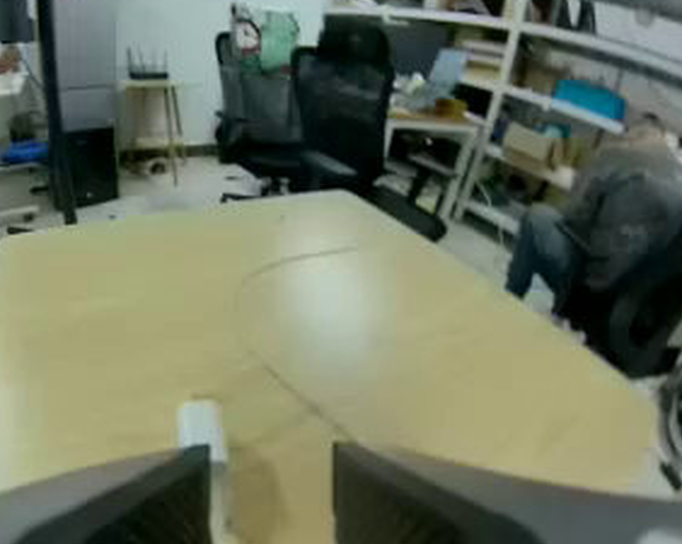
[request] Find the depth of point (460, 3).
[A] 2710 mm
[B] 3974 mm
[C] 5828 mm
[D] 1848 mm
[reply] A
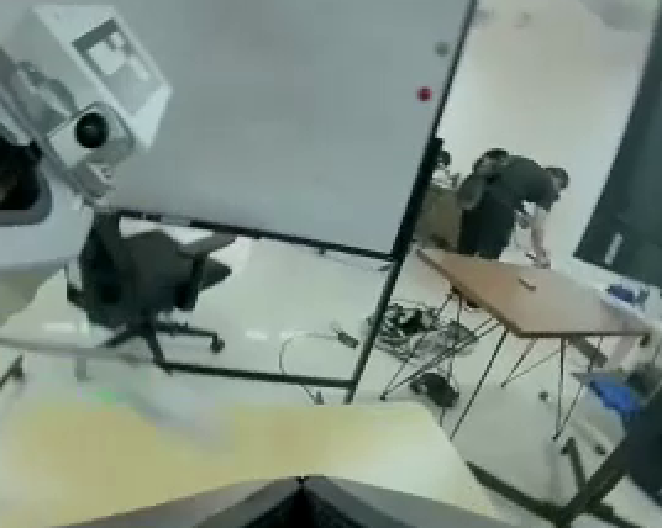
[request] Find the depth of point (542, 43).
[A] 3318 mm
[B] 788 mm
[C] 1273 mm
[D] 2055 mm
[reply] A
